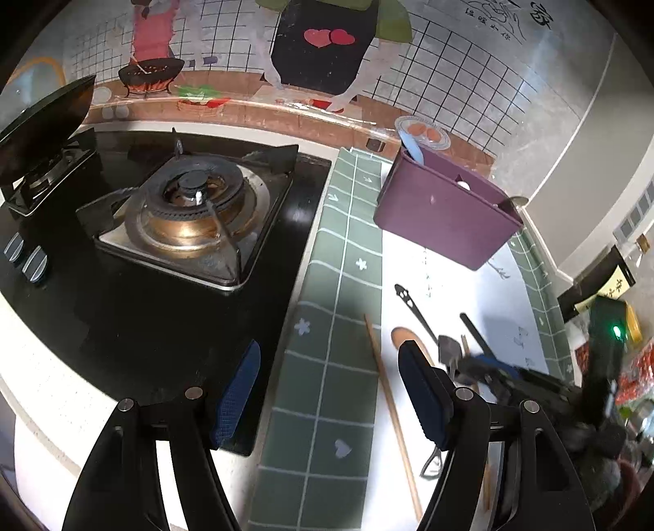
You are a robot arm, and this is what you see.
which one is more distant pixel x=360, y=471 or pixel x=158, y=316
Pixel x=158, y=316.
how far apart pixel x=364, y=305 and pixel x=330, y=454
14.2 cm.
What distance separates pixel x=292, y=405 from the camera?
17.1 cm.
Not the pixel distance, the real one: how far is pixel x=309, y=320 from pixel x=360, y=471?
13.7 cm.
Estimate the distance from the camera to pixel x=330, y=454.
15.5 cm.
quick q: pixel x=364, y=305 under 11 cm from the cam? (Y/N)
N.
From where the camera stands, is pixel x=266, y=142 or pixel x=309, y=320 closer?
Pixel x=309, y=320.
